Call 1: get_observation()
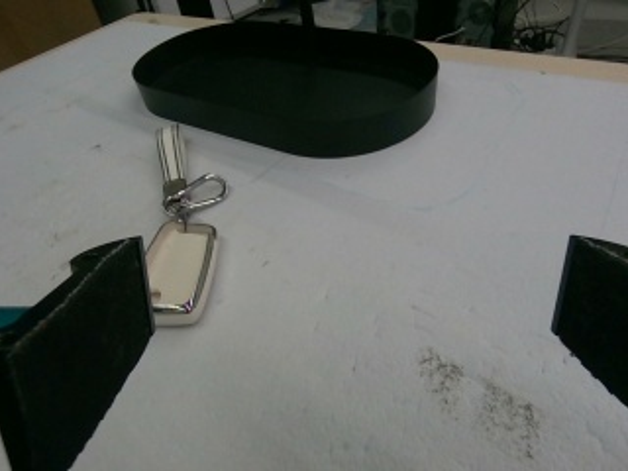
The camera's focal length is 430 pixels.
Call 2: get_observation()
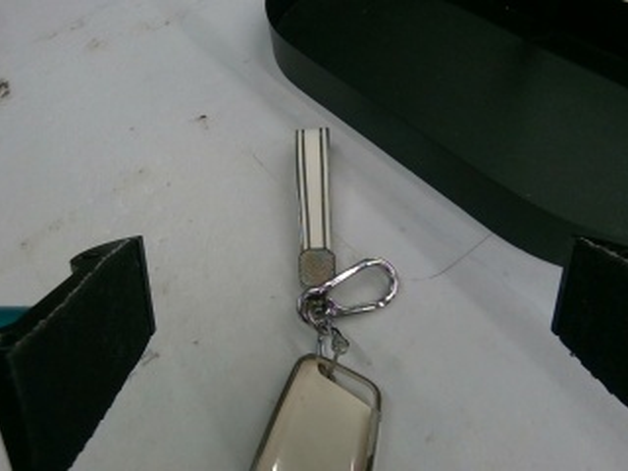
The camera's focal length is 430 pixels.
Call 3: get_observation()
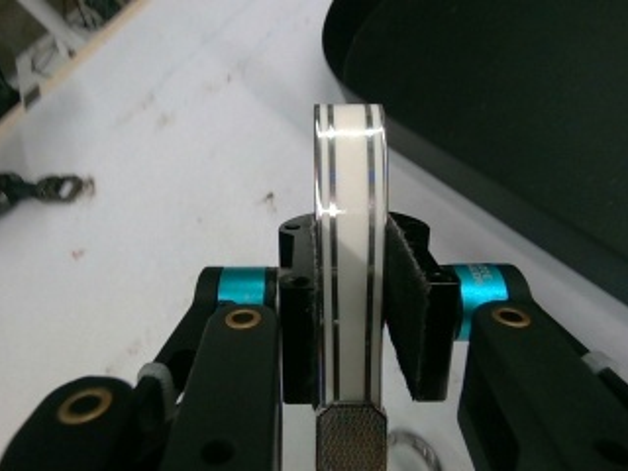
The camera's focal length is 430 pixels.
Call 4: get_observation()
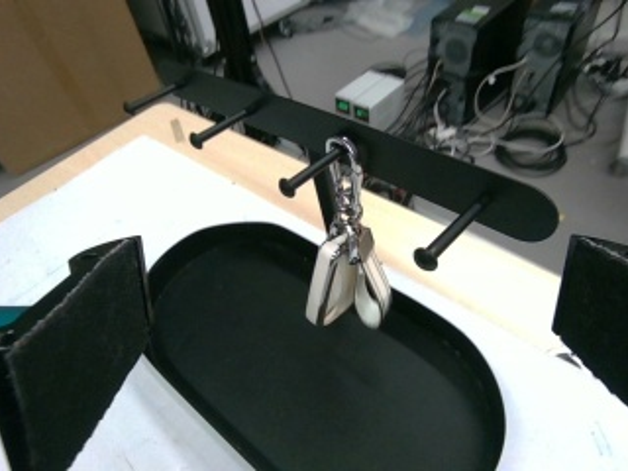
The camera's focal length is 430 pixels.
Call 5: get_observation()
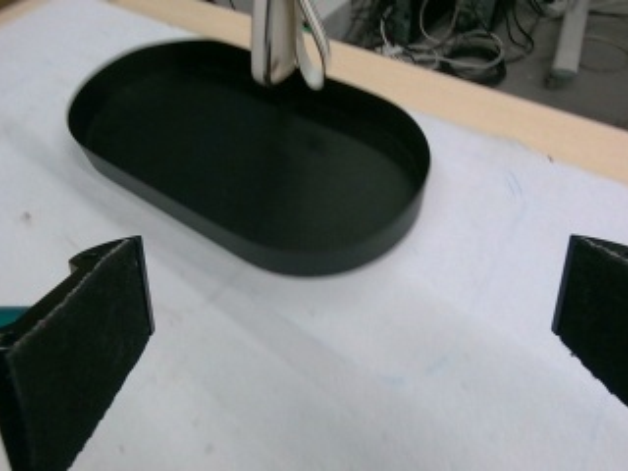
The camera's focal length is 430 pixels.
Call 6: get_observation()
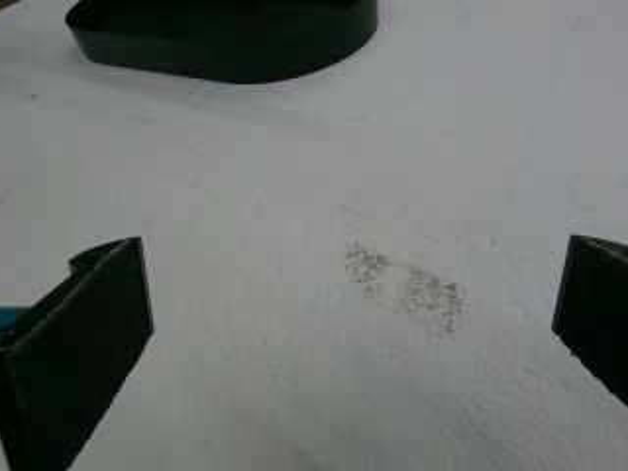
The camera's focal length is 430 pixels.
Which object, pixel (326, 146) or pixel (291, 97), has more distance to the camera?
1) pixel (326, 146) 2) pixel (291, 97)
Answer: 2
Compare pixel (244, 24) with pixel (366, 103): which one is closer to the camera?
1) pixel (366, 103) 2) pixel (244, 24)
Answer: 1
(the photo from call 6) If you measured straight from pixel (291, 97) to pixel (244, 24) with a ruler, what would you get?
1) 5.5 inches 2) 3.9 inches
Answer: 1
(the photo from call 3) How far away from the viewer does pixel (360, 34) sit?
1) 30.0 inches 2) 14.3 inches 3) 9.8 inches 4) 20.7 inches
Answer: 3
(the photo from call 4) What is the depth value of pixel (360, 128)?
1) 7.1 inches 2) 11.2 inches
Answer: 1
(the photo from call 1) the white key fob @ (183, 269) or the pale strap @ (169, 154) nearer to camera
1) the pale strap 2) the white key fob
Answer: 2
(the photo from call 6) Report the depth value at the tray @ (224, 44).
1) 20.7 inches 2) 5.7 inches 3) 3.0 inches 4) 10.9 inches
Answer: 4
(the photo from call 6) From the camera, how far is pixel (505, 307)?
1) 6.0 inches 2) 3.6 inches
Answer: 1
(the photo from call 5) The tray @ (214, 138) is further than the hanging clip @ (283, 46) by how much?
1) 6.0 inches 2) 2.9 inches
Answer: 2
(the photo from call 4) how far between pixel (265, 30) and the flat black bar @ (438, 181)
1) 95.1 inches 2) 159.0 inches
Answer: 1
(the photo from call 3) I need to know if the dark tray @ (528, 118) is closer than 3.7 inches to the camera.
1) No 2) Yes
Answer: 1
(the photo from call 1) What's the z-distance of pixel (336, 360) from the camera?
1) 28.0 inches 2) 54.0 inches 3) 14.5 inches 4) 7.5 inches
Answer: 4
